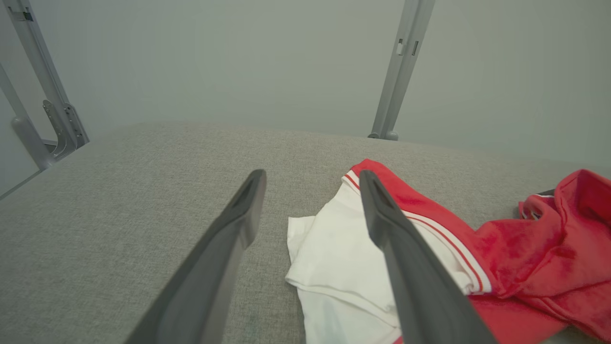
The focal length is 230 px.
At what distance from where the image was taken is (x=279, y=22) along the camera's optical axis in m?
0.567

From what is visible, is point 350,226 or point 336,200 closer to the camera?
point 350,226

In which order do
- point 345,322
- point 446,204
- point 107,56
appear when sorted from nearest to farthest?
1. point 345,322
2. point 446,204
3. point 107,56

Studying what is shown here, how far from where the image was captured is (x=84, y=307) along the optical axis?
152 millimetres

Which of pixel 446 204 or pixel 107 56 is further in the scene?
pixel 107 56

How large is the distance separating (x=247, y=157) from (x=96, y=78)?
2.273ft

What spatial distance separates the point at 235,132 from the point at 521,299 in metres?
0.381

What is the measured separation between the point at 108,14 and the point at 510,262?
0.895m

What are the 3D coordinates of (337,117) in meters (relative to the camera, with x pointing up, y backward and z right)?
(0.141, -0.700, 0.095)

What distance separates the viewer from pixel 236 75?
0.644 meters

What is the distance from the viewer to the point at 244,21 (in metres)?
0.569

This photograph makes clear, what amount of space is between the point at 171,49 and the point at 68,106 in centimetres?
43.5

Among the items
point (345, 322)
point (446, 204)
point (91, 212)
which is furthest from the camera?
point (446, 204)

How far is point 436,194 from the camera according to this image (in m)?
0.280

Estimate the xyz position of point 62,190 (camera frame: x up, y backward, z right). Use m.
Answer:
(-0.029, -0.244, -0.268)

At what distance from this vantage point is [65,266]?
0.174m

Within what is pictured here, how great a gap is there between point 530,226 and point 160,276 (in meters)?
0.292

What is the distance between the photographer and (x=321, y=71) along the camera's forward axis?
629mm

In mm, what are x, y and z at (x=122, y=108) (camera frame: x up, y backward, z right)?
(177, -717, -577)

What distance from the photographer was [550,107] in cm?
65.2

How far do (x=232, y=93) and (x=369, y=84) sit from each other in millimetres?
391

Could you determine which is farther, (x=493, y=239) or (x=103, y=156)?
(x=103, y=156)

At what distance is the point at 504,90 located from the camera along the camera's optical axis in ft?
2.087
